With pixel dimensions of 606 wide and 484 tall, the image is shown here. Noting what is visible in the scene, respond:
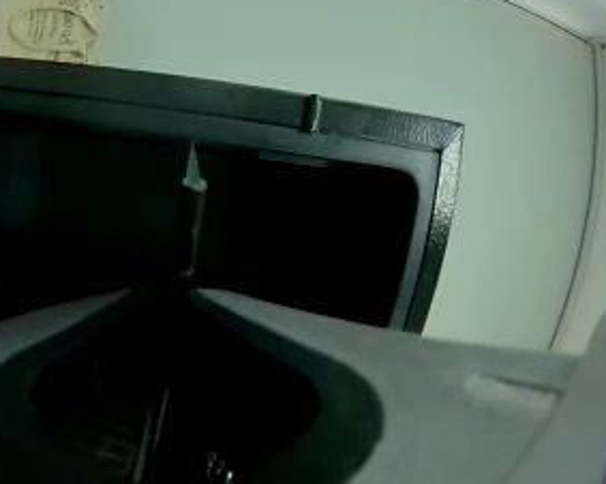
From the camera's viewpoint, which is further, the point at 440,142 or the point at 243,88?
the point at 440,142

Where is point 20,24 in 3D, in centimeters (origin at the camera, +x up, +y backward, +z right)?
(40.8, -36.3, -53.3)

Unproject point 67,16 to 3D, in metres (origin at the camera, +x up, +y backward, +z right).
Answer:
(0.446, -0.419, -0.451)

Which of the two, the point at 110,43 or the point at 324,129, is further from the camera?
the point at 110,43

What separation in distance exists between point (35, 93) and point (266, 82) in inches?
28.00

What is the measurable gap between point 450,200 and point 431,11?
3.116 feet

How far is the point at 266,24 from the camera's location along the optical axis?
710mm

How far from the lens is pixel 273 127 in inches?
6.75

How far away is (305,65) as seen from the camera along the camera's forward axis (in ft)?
2.539

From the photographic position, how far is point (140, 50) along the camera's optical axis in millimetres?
618

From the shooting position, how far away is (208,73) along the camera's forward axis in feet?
2.285

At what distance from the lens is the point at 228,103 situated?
0.521 ft

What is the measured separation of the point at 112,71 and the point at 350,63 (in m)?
0.816

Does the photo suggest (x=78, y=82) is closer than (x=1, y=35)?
Yes

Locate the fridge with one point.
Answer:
[71,202]

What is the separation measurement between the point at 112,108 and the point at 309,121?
0.109 meters

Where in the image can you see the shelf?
(195, 187)

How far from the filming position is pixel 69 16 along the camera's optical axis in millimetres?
422

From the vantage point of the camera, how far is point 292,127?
0.575ft
